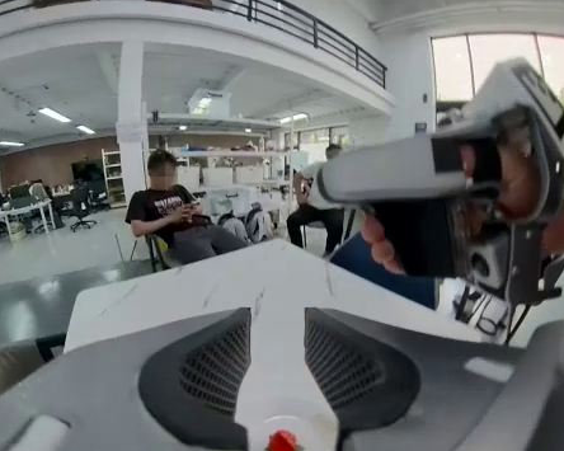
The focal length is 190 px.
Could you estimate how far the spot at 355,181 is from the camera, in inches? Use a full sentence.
The range from the camera to the spot at 355,181 is 4.0 in.
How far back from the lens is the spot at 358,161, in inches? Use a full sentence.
In this image, the depth of the spot at 358,161 is roughly 3.9 in.
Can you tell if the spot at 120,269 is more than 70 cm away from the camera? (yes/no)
Yes
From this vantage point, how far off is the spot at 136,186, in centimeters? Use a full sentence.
Relative to the camera, the spot at 136,186 sits at a depth of 162.1 cm.
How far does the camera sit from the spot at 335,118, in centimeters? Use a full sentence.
In camera coordinates, the spot at 335,118 has a depth of 527.5 cm.
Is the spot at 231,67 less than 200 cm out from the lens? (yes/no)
No
